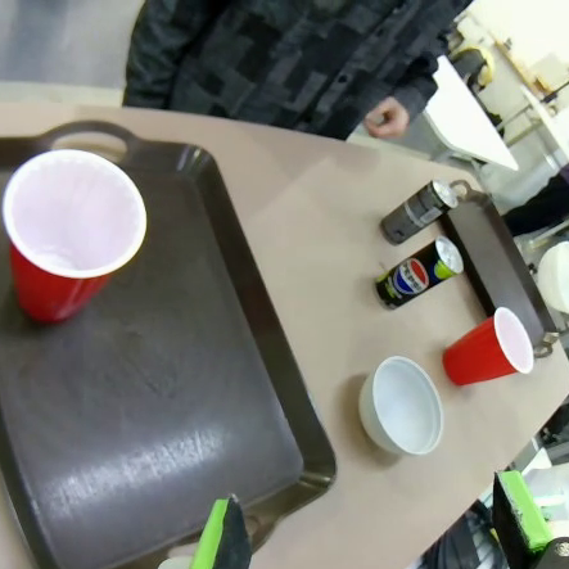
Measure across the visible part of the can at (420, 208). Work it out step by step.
Physical size ≈ 13.4 cm
Opposite edges: (383, 234), (451, 188)
Apparent size = √((451 - 383)² + (234 - 188)²) = 82 px
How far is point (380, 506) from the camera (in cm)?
53.1
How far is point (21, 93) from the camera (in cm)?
113.7
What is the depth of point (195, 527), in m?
0.344
